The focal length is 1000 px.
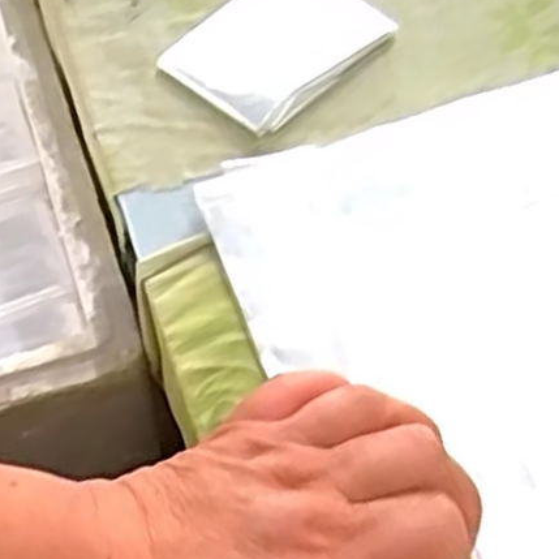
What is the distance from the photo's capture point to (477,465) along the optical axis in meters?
0.354

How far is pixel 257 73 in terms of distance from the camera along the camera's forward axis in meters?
0.437

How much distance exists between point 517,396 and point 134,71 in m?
0.225

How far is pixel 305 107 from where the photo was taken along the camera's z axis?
17.12 inches

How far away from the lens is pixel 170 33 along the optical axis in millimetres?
465

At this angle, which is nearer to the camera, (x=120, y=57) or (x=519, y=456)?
(x=519, y=456)

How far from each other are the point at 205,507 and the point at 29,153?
1.099ft

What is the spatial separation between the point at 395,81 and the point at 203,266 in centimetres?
12.4

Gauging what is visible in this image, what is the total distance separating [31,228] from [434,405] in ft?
0.954

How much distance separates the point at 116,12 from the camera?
1.560 ft

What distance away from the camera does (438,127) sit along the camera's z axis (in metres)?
0.421

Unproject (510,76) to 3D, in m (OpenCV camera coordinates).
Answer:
(0.101, -0.089, 0.441)

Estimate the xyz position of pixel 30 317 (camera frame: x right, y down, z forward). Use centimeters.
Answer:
(-13.6, 2.1, 54.0)

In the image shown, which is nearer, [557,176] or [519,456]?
[519,456]

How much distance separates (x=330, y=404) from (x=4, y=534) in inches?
4.40

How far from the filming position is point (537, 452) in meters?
0.362

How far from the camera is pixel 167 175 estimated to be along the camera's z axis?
0.427m

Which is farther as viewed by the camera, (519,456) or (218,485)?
(519,456)

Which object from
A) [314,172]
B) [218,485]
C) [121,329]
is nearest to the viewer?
[218,485]

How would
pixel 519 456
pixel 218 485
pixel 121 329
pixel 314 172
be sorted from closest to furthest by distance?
pixel 218 485 < pixel 519 456 < pixel 314 172 < pixel 121 329

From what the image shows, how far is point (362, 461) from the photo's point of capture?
314 millimetres

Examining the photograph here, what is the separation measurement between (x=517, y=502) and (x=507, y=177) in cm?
13.3

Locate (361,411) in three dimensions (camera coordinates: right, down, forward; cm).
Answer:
(2.7, 4.3, 32.7)
